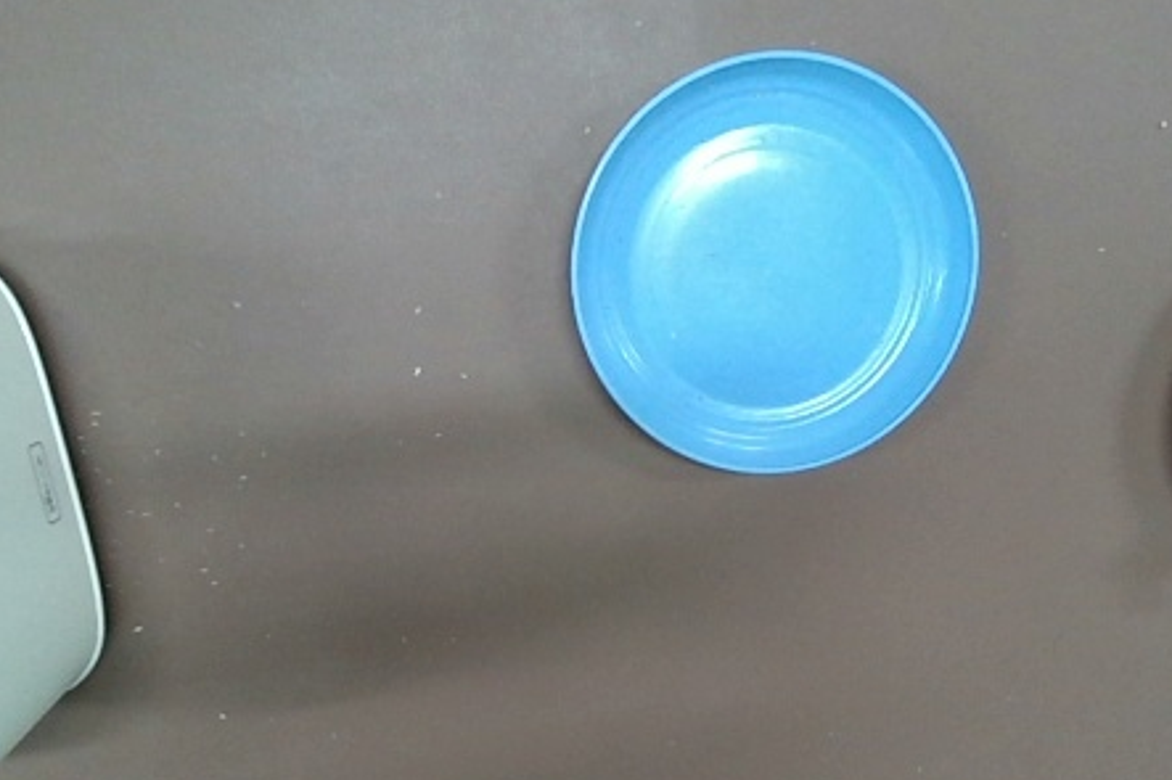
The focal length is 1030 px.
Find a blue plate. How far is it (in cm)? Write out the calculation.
Location: (773, 273)
Edge pixels: (775, 54), (775, 471)
Apparent size = 471 - 54 = 417 px
Real size: about 19.8 cm
Distance from the camera = focal length * real size / apparent size = 1030 * 19.8 / 417 = 48.9 cm
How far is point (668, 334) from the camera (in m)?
0.506
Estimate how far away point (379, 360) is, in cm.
50.5
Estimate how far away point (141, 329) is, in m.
0.490
